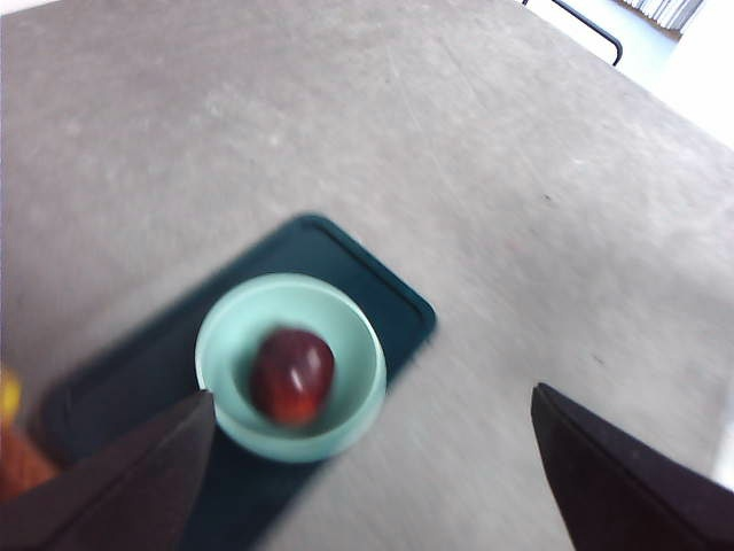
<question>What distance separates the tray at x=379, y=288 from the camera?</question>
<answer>46.2 cm</answer>
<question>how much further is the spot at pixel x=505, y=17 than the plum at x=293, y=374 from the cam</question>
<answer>46.8 cm</answer>
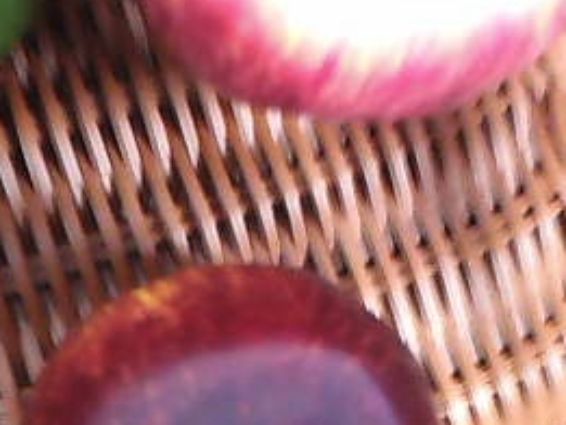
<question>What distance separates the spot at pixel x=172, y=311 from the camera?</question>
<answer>12.4 cm</answer>
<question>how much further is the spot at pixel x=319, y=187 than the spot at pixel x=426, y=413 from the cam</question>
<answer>5.2 cm</answer>
